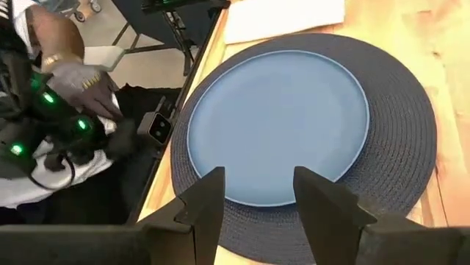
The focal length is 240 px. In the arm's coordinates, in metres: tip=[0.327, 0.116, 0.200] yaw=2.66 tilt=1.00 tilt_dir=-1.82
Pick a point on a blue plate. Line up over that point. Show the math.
Blue plate: pixel (280, 117)
Spot straight below the gripper: (307, 247)
Gap right in the picture ≈ -0.010 m
Gap up in the picture ≈ 0.182 m
Picture right, in the arm's axes = (cos(yaw), sin(yaw)) = (cos(2.66), sin(2.66)) = (-0.886, 0.463)
Picture up, in the arm's axes = (-sin(yaw), cos(yaw)) = (-0.463, -0.886)
Move = gap right · picture right + gap up · picture up = -0.010 · (-0.886, 0.463) + 0.182 · (-0.463, -0.886) = (-0.075, -0.166) m
Target = tip + move = (0.327, 0.116) + (-0.075, -0.166) = (0.252, -0.050) m
Length of the move = √((-0.075)² + (-0.166)²) = 0.182 m
Lined up already (within 0.02 m)? 0.182 ≥ 0.02, so no
